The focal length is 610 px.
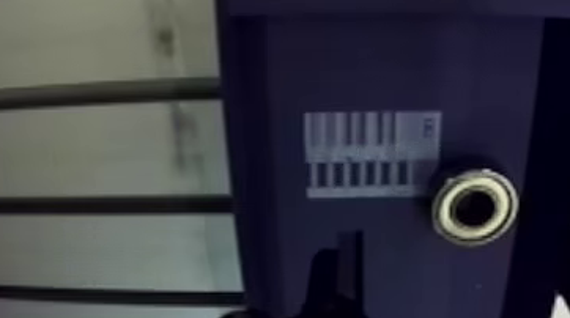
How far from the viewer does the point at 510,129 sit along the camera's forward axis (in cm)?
21.7

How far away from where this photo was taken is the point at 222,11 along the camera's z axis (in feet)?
0.587

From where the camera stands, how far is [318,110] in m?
0.219

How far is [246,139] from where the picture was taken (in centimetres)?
21.0

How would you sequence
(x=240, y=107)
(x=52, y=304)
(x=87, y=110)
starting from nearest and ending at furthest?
(x=240, y=107)
(x=87, y=110)
(x=52, y=304)

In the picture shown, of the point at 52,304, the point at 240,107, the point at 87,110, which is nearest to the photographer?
the point at 240,107

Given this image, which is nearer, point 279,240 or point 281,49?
point 281,49

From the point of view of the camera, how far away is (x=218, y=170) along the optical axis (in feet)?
0.784

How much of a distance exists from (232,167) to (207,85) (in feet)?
0.139

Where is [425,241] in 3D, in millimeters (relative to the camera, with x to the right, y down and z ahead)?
(58, 34, 242)

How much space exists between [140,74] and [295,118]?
61 mm

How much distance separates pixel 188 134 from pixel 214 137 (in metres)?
0.011

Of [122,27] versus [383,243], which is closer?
[122,27]

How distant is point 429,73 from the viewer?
8.26 inches

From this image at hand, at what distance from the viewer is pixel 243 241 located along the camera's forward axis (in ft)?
0.706

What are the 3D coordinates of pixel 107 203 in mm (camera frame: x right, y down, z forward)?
(-77, 19, 255)

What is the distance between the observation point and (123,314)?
278 millimetres

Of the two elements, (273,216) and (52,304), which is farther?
(52,304)

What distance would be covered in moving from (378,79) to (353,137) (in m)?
0.024

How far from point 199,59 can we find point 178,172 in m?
0.048

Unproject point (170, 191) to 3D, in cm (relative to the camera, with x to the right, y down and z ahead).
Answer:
(-4.7, 1.3, 24.4)

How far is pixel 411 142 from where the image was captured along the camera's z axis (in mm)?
222
